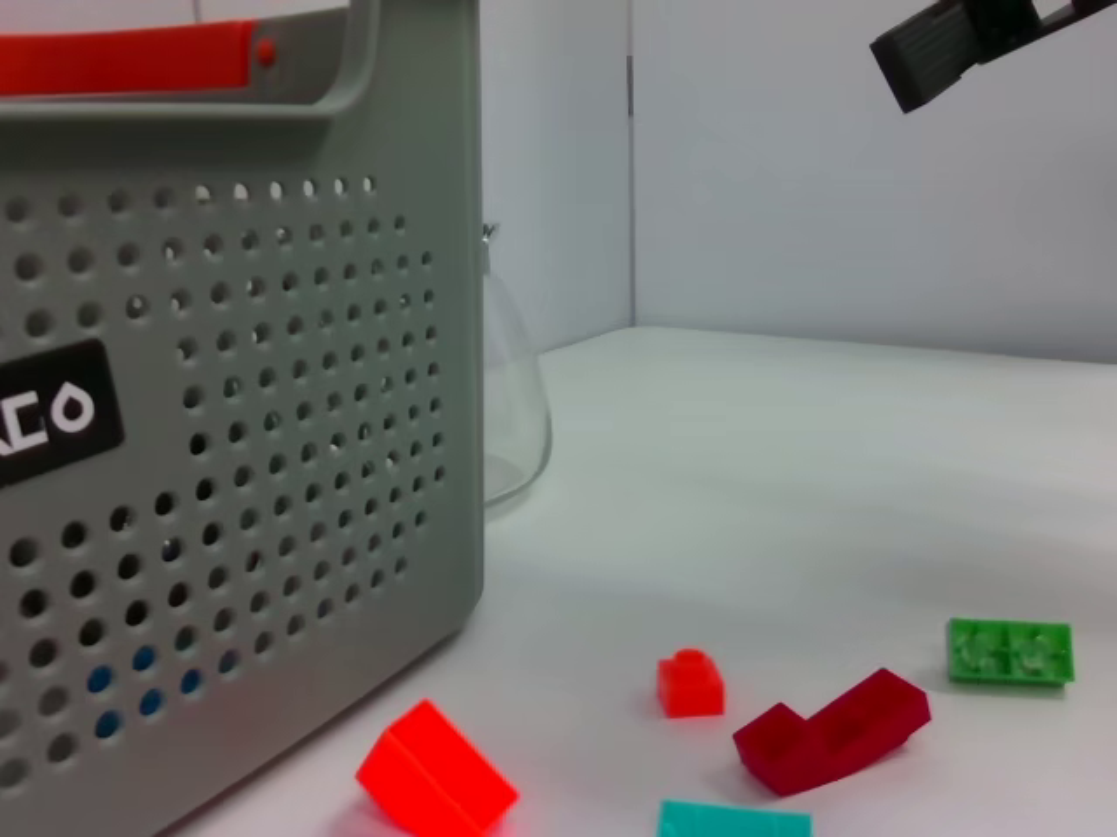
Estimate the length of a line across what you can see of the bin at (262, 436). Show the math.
Physical span ≈ 15.4 cm
Edges: (242, 98), (242, 778)
Span in the image = 778 − 98 = 680 px
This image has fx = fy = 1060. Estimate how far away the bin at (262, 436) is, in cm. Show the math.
Distance from the camera = focal length × physical span / span in the image = 1060 × 15.4 / 680 = 24.0 cm
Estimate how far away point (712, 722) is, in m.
0.285
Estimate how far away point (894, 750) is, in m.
0.270
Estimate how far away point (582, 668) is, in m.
0.317
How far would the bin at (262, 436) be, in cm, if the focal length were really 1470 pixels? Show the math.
Distance from the camera = focal length × physical span / span in the image = 1470 × 15.4 / 680 = 33.3 cm
